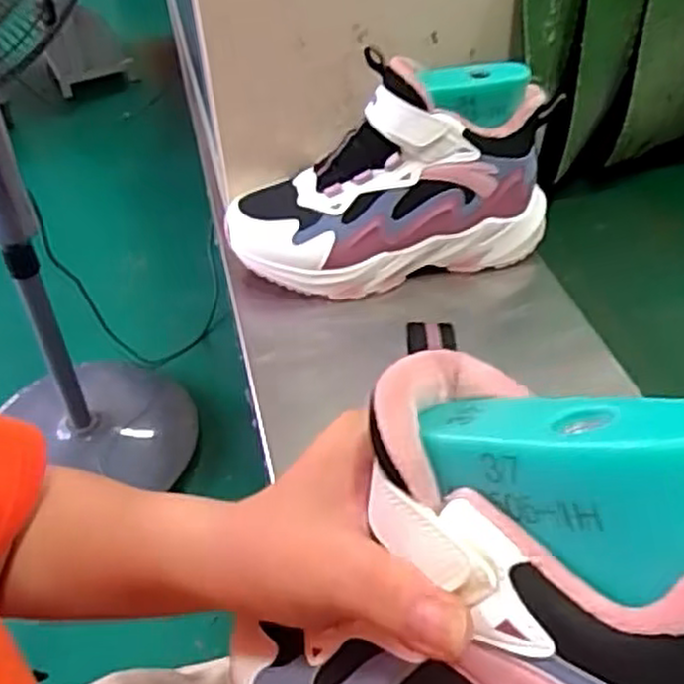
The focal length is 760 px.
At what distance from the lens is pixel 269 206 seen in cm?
55.6

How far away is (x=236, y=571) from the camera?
0.281m

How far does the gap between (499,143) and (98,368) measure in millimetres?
1210

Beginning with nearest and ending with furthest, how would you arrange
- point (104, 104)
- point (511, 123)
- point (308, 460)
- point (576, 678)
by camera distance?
point (576, 678), point (308, 460), point (511, 123), point (104, 104)

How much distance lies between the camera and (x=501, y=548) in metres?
0.204

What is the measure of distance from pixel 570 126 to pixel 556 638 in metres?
0.504

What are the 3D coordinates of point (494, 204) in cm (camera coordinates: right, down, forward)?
(10.8, -9.9, 54.7)

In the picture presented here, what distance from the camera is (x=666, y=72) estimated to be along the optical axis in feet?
1.994

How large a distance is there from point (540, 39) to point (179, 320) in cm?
140.4

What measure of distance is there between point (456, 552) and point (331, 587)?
0.047 meters

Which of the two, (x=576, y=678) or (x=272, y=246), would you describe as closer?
(x=576, y=678)

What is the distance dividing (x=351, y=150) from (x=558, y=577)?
1.309ft

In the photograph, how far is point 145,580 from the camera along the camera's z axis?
1.035 ft

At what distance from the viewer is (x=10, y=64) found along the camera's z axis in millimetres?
842

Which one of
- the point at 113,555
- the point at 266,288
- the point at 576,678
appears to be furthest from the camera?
the point at 266,288

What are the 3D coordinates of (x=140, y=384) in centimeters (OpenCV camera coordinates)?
(-42.6, 9.0, 157.5)

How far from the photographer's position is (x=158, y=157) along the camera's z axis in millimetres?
2046

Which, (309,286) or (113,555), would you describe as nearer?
(113,555)

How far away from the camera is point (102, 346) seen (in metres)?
1.537

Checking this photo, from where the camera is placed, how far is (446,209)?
53.9 centimetres

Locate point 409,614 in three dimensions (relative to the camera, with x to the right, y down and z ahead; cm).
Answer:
(1.8, 7.5, 21.3)

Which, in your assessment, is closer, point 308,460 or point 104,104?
point 308,460
